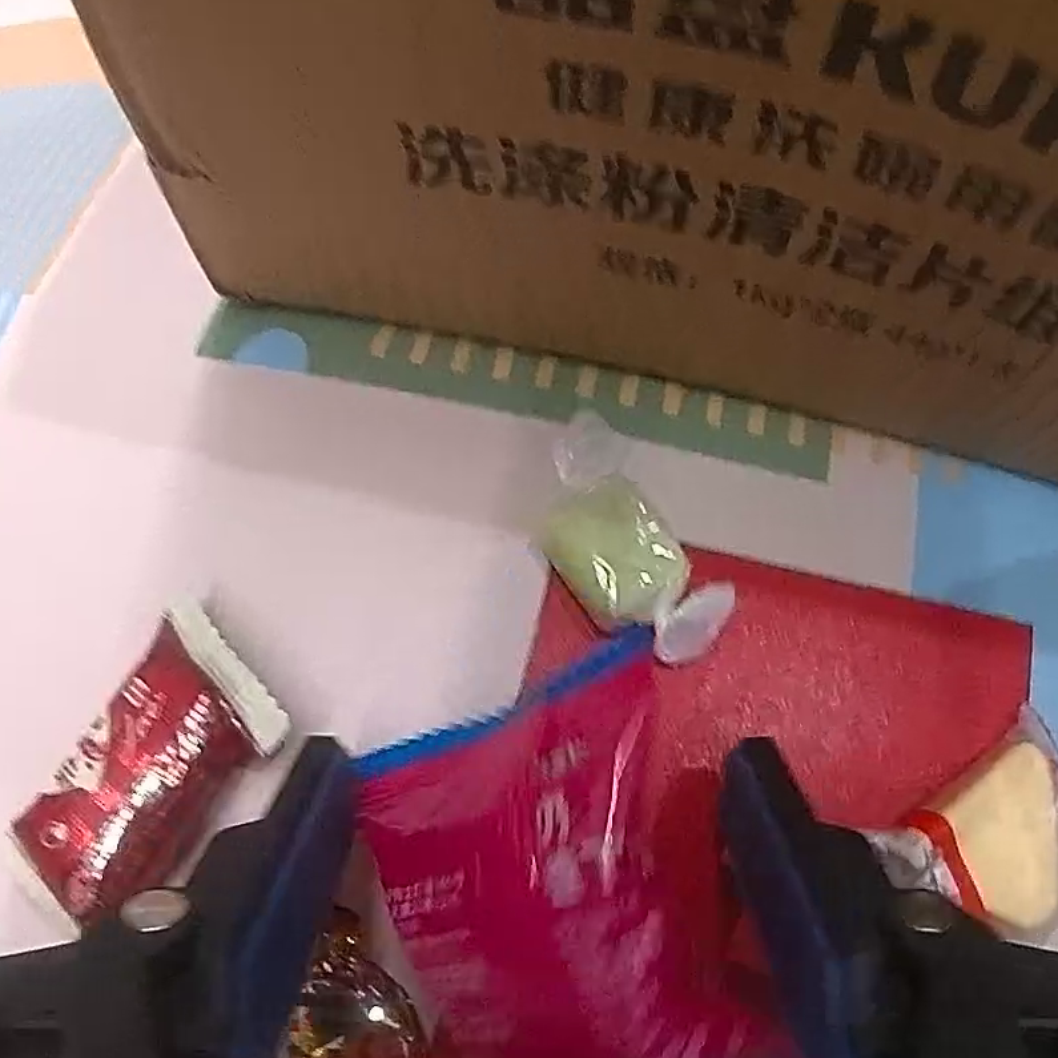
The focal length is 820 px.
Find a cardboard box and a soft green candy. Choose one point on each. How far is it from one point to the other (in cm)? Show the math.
Cardboard box: at (1009, 52), depth ≈ 6.5 cm
Soft green candy: at (602, 538), depth ≈ 13.7 cm
Offset in the image plane ≈ 6.5 cm
Depth offset = 13.7 − 6.5 = 7.2 cm
Straight-line distance = √(offset in the image plane² + depth offset²) = √(6.5² + 7.2²) = 9.7 cm
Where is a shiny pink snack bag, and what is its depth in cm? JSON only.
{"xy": [564, 982], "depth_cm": 9.7}
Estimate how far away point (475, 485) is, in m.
0.152
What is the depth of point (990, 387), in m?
0.125
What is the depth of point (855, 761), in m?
0.133
